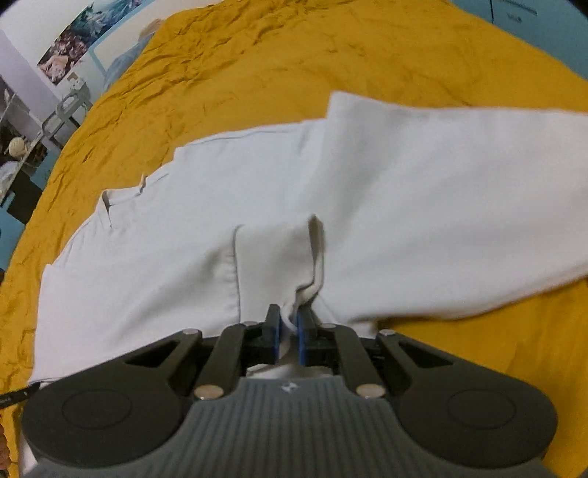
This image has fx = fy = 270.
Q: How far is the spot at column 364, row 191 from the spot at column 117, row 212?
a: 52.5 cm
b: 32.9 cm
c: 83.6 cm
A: b
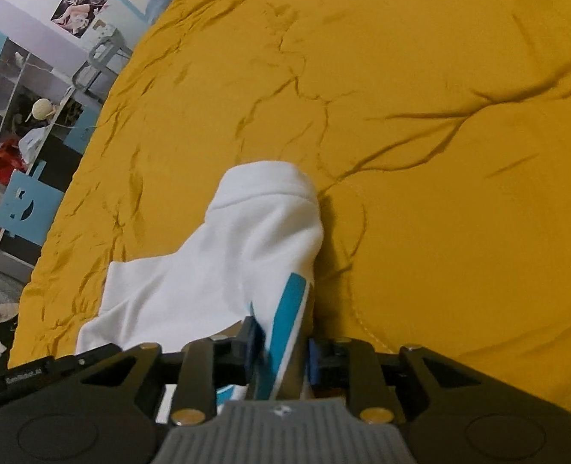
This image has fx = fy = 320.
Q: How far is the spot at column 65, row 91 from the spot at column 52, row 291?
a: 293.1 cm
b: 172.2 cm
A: b
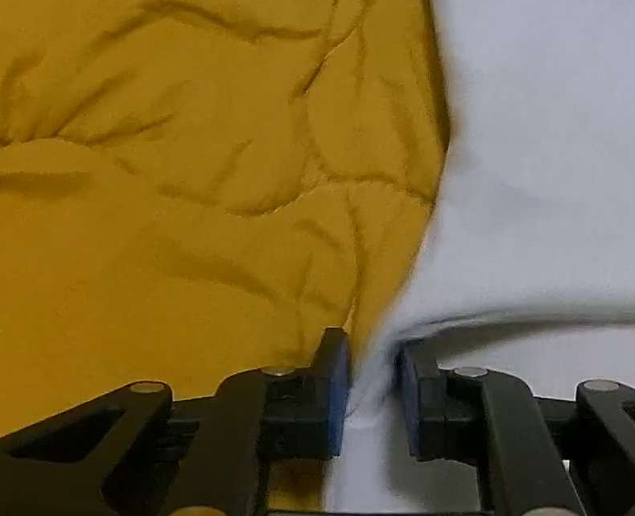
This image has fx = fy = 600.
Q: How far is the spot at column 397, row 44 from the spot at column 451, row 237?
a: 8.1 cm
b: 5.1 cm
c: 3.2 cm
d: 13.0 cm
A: a
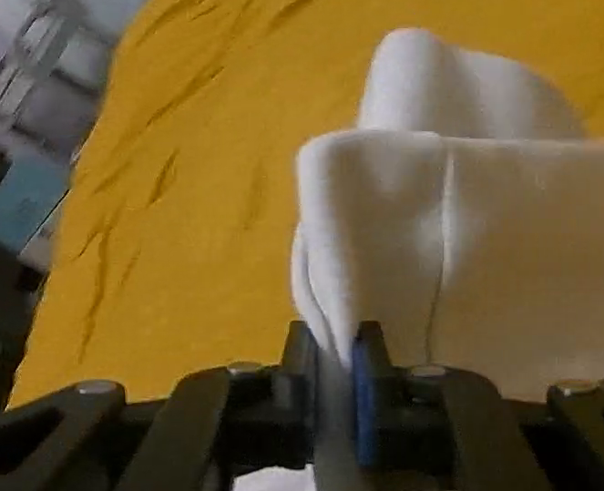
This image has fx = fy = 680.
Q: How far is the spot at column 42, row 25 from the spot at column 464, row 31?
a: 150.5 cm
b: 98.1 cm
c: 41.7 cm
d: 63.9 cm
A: a
